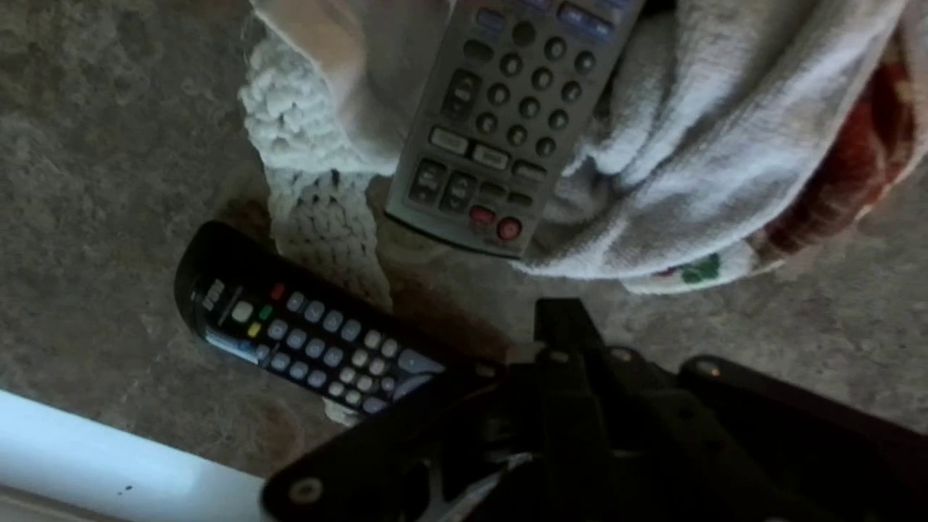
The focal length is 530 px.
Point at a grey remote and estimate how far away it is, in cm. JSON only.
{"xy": [500, 130], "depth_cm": 15.3}
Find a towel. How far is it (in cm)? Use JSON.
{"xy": [724, 145], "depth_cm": 16.1}
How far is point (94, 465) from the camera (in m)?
0.344
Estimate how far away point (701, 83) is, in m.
0.151
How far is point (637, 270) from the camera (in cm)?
19.6
